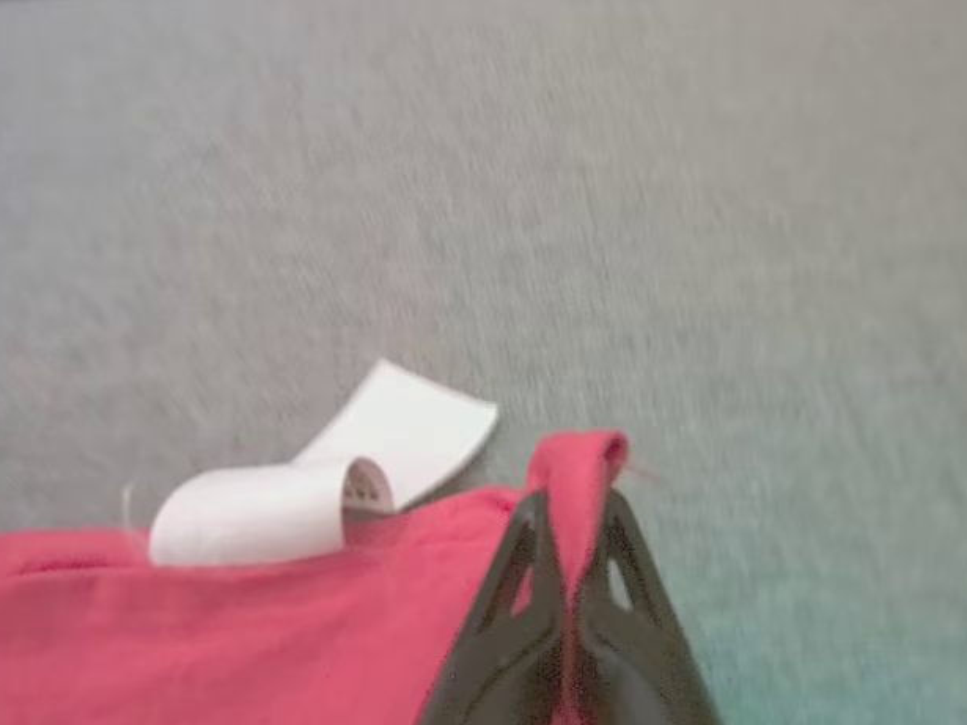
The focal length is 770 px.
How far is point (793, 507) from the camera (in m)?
0.137
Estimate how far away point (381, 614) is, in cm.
11.3
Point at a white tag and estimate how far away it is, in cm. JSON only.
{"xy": [249, 516], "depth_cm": 11.2}
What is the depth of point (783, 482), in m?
0.140
